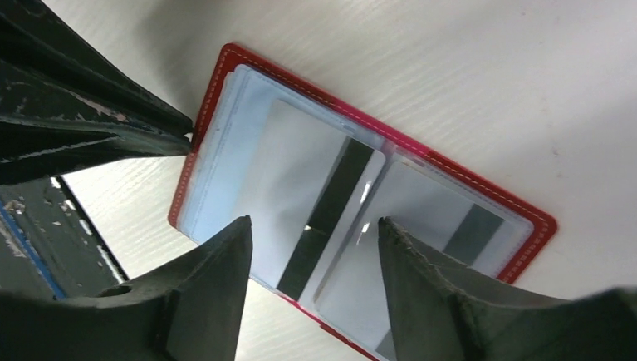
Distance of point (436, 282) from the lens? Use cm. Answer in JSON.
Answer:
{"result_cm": 8}
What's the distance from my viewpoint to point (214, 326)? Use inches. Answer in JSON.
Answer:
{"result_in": 4}
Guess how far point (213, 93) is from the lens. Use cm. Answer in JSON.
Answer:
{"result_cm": 17}
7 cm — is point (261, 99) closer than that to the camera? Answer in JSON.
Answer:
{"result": false}
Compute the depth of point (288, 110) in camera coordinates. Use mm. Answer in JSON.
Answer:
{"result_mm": 159}
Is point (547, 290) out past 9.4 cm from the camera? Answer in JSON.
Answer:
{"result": true}
